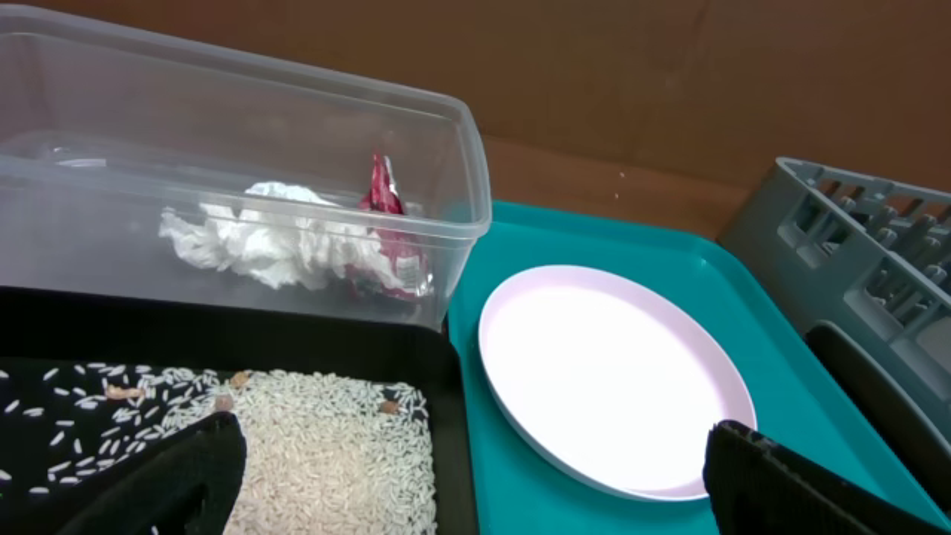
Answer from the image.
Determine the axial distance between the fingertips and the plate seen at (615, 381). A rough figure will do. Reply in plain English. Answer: For the fingertips to be even with the plate, the arm must advance 18 centimetres.
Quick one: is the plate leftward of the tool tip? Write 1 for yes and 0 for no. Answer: 0
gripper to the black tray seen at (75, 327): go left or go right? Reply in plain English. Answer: To line up with the black tray seen at (75, 327), the gripper must shift left.
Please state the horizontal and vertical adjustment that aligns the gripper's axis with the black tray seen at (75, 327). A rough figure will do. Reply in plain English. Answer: To center the black tray seen at (75, 327) on the tool axis, the gripper moves 20 centimetres left and 6 centimetres down.
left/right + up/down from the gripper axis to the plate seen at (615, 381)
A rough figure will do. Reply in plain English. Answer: The alignment correction needed for the plate seen at (615, 381) in the gripper's frame is 9 centimetres right and 14 centimetres down.
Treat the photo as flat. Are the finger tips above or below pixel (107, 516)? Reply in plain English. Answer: The finger tips appear above pixel (107, 516) in the photo.
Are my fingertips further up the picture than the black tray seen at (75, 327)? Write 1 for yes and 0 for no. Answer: 0.
